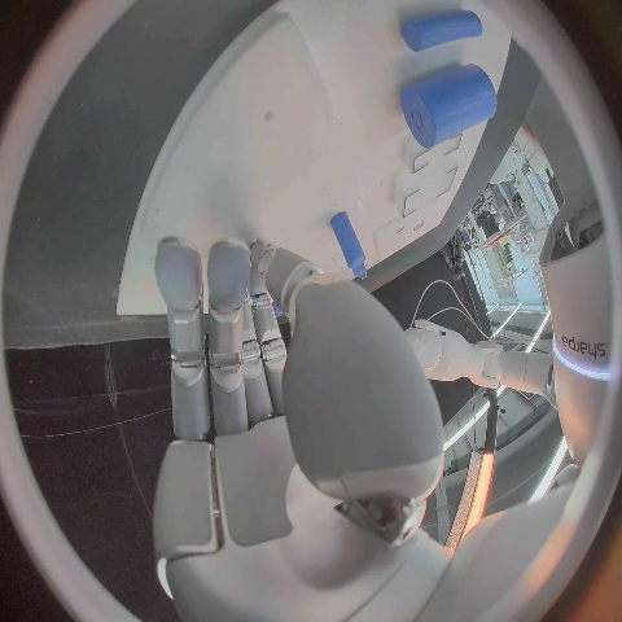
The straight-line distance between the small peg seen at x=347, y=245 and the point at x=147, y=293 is 18cm.
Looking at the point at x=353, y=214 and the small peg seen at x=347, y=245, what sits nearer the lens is the small peg seen at x=347, y=245.
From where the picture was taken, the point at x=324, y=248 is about 20cm away.
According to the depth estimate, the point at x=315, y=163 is 10cm from the camera.
